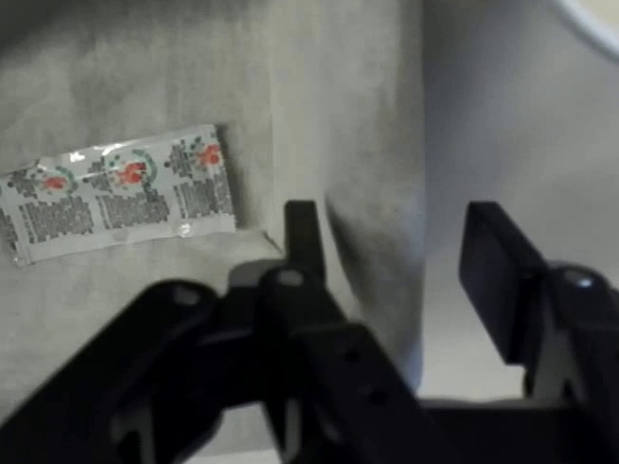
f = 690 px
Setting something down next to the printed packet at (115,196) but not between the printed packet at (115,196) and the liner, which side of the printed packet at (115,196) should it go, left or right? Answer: left
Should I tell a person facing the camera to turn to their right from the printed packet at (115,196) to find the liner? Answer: no
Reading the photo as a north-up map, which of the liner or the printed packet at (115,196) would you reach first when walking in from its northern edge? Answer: the liner
